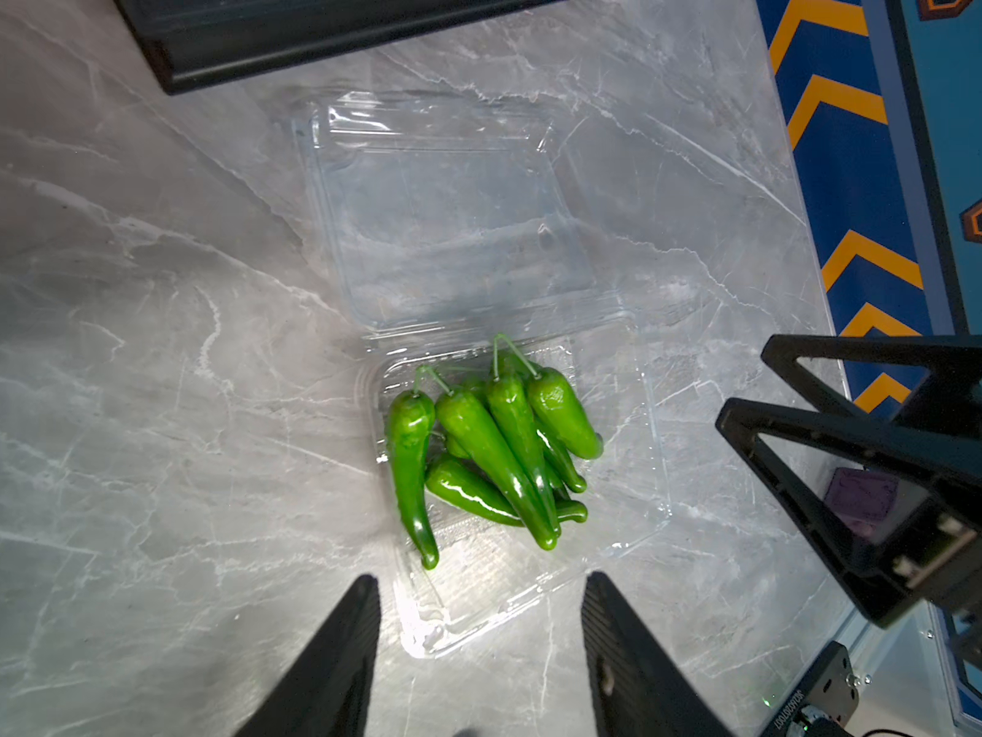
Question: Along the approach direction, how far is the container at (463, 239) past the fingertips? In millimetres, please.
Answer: Approx. 204 millimetres

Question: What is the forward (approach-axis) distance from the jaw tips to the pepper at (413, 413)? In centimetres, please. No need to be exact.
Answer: Approx. 11 centimetres

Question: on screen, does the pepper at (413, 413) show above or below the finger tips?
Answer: Above

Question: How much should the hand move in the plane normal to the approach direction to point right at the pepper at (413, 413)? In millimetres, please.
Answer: Left by 35 millimetres / down by 22 millimetres

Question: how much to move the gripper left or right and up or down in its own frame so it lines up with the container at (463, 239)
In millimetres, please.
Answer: Left by 14 millimetres / up by 35 millimetres

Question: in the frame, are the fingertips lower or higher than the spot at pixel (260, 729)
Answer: Higher

